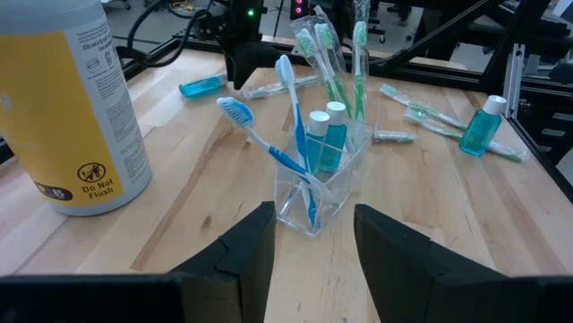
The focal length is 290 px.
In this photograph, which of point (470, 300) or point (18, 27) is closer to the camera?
point (470, 300)

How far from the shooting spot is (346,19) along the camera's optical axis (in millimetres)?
595

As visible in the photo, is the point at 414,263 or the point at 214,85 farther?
the point at 214,85

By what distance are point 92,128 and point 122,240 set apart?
11.3 cm

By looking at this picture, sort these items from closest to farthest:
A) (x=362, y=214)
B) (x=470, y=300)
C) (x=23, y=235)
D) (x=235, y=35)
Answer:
1. (x=470, y=300)
2. (x=362, y=214)
3. (x=23, y=235)
4. (x=235, y=35)

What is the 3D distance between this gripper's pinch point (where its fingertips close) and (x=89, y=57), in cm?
23.3

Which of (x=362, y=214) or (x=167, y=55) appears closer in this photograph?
(x=362, y=214)

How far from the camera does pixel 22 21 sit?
0.194 meters

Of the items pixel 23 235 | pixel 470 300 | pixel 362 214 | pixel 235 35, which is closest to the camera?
pixel 470 300

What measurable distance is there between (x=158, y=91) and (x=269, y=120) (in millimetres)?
222

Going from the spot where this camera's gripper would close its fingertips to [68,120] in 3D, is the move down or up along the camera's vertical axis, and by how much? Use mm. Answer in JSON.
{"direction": "up", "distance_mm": 56}

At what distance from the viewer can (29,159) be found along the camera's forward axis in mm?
255

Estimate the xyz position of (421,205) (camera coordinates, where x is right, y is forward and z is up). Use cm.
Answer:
(16.3, 35.7, -5.1)

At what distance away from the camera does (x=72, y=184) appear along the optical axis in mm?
275

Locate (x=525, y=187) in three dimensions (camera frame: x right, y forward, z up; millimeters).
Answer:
(330, 399, -31)

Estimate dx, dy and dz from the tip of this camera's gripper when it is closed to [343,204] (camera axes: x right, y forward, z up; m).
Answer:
(0.055, 0.239, -0.029)

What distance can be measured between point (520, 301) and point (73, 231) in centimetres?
35.8

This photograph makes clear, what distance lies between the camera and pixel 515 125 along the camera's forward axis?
1.747 ft

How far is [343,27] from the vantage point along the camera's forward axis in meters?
0.602

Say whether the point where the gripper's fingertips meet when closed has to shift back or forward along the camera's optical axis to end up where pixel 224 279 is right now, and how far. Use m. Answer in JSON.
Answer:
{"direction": "back", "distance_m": 0.055}

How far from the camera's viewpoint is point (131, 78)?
1.833 feet

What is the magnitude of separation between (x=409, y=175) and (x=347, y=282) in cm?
19.3

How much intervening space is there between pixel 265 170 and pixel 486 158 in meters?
0.341

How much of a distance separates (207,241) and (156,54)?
0.508m

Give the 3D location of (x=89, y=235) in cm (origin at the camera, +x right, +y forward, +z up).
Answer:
(-20.2, 29.0, -7.2)

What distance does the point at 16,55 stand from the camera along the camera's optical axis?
20.2cm

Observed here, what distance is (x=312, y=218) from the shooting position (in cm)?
30.9
